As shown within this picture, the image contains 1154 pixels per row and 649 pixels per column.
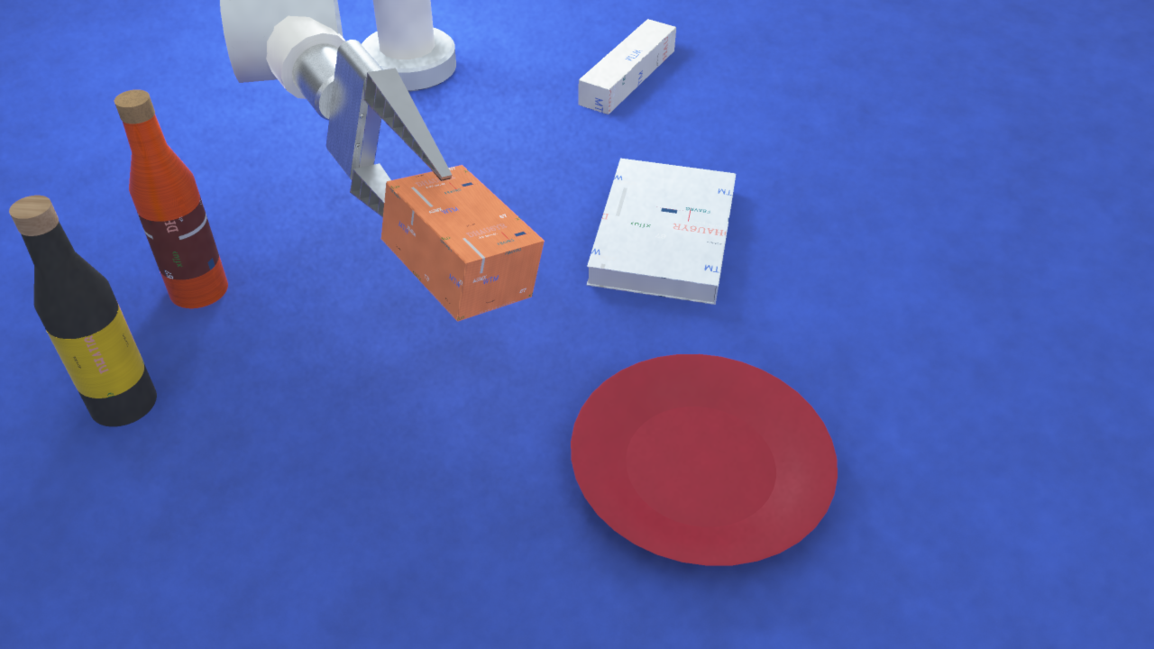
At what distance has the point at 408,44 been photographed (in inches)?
50.88

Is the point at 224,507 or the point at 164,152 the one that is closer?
the point at 224,507

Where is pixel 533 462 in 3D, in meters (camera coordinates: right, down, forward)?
(-0.039, 0.125, 0.867)

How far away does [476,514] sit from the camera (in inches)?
32.56

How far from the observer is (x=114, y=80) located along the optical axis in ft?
4.34

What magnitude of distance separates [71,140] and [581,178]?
64.8 centimetres

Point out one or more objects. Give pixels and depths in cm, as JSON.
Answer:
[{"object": "box", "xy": [627, 67], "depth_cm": 129.4}]

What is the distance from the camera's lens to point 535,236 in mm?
818

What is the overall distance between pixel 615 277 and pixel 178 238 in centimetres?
43.9

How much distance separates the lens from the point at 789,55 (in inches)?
55.16

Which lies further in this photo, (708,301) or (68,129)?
(68,129)

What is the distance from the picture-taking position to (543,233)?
1.10 meters

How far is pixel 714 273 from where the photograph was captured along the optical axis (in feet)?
3.33

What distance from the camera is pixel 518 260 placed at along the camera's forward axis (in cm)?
81.0

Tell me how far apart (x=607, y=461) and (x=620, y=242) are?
0.28 metres

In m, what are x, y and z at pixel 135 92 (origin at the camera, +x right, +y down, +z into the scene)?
(-0.399, -0.210, 0.871)

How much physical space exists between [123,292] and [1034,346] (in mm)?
948
